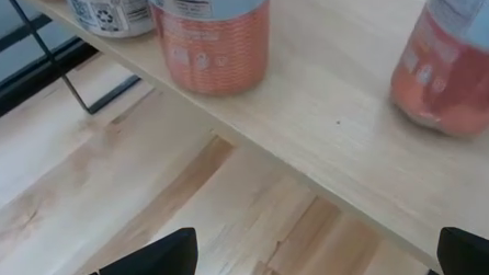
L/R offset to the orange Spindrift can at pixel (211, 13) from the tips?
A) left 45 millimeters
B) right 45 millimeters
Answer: A) left 45 millimeters
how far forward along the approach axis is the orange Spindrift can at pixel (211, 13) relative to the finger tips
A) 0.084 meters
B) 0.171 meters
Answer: A) 0.084 meters
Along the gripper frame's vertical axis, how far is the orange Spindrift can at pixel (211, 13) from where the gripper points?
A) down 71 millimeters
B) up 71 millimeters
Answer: B) up 71 millimeters
